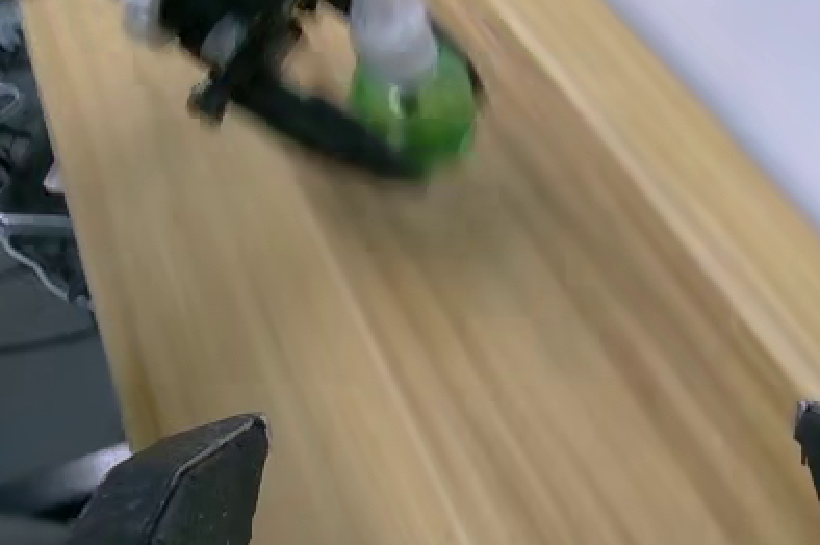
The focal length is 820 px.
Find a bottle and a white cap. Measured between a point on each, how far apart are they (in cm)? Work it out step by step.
Bottle: pixel (413, 96), depth ~ 31.6 cm
White cap: pixel (394, 38), depth ~ 30.1 cm
Gap across the image ~ 1.8 cm
Depth gap = 31.6 - 30.1 = 1.5 cm
Distance = sqrt(gap across the image**2 + depth gap**2) = sqrt(1.8**2 + 1.5**2) = 2.3 cm
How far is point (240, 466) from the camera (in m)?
0.09
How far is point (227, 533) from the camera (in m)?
0.09
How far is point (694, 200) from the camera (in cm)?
36.1
